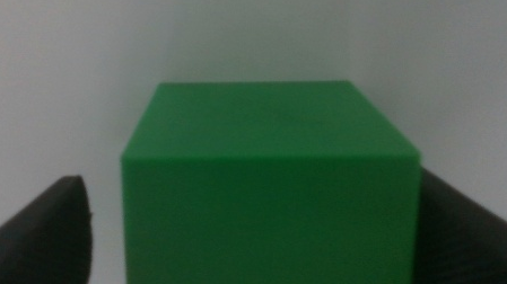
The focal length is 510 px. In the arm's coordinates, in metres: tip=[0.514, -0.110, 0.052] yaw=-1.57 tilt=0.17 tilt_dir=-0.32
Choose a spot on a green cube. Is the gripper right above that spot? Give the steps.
Green cube: at (269, 177)
Spot straight below the gripper: (244, 214)
Offset right in the picture ≈ 0.003 m
Offset up in the picture ≈ 0.017 m
Picture right, in the arm's axes = (cos(yaw), sin(yaw)) = (cos(-1.57), sin(-1.57)) = (0.001, -1.000)
Picture up, in the arm's axes = (-sin(yaw), cos(yaw)) = (1.000, 0.001)
Move = offset right × picture right + offset up × picture up = 0.003 × (0.001, -1.000) + 0.017 × (1.000, 0.001) = (0.017, -0.003) m
New position = tip + move = (0.514, -0.110) + (0.017, -0.003) = (0.531, -0.113) m
Length of the move = √(0.017² + (-0.003)²) = 0.017 m
Lined up (within 0.02 m)? 0.017 < 0.02, so yes
